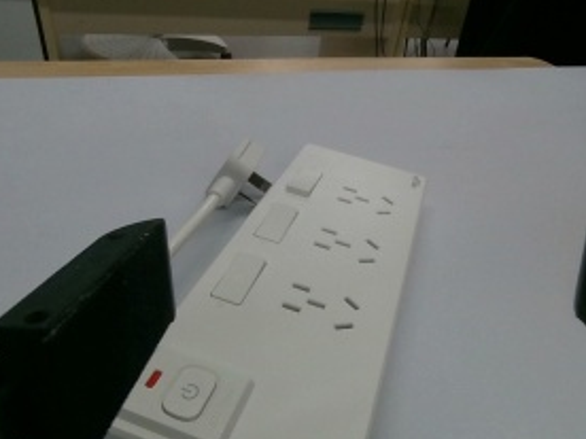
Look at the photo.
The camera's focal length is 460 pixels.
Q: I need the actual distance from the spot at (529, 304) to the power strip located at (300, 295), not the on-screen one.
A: 135 mm
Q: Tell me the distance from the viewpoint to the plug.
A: 265 mm
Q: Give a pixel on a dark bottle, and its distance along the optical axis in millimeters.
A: no dark bottle visible
